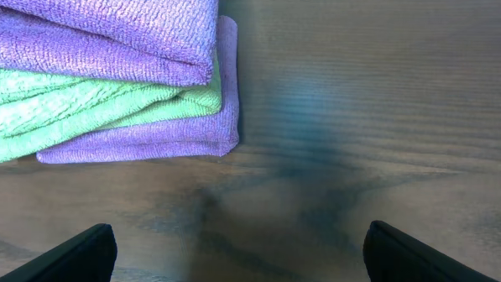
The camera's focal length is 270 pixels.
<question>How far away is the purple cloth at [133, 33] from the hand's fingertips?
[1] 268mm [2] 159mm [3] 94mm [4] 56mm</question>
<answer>[3] 94mm</answer>
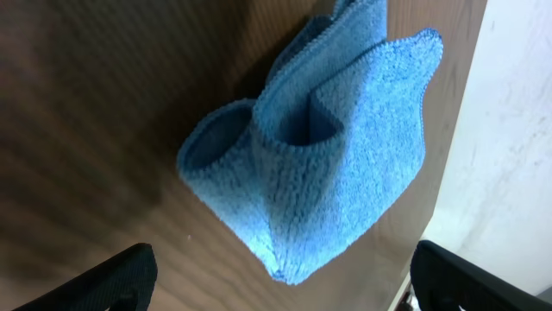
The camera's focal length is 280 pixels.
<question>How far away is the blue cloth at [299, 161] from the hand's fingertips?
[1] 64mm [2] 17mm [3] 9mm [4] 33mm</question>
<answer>[4] 33mm</answer>
